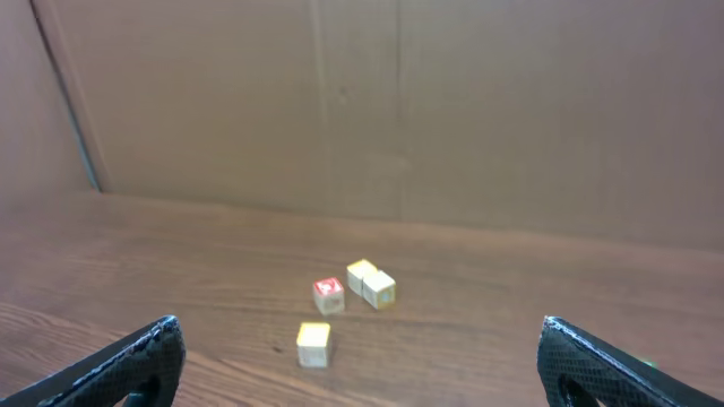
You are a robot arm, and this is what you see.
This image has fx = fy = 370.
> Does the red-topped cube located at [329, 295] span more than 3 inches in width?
no
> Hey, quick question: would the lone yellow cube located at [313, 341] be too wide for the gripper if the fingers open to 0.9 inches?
yes
